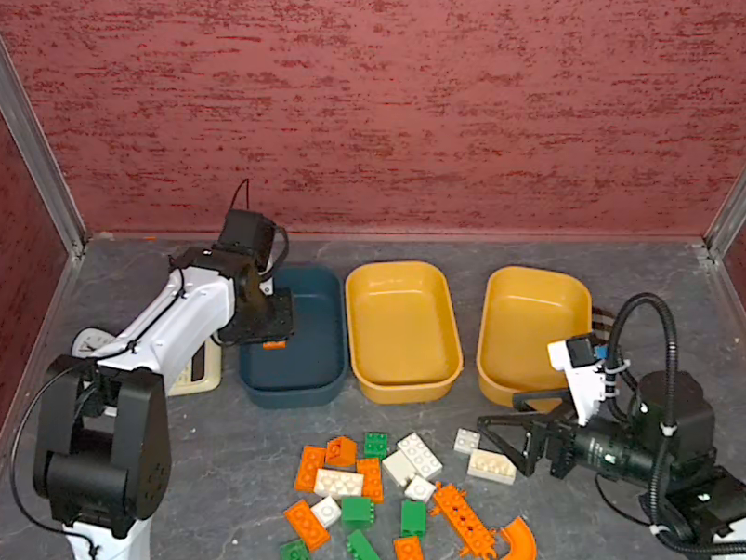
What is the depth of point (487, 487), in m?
0.937
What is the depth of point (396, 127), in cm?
109.9
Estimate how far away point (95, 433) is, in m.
0.559
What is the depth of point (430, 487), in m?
0.927
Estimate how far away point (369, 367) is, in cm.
106.1
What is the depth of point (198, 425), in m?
1.000
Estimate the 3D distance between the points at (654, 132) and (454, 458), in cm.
63.4
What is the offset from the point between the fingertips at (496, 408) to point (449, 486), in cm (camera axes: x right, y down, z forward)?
-4.0, 12.7, 13.2
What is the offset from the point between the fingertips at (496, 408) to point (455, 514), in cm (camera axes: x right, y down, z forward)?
-3.4, 15.8, 10.8
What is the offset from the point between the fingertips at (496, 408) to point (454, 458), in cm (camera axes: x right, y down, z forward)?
-2.7, 9.7, 17.2
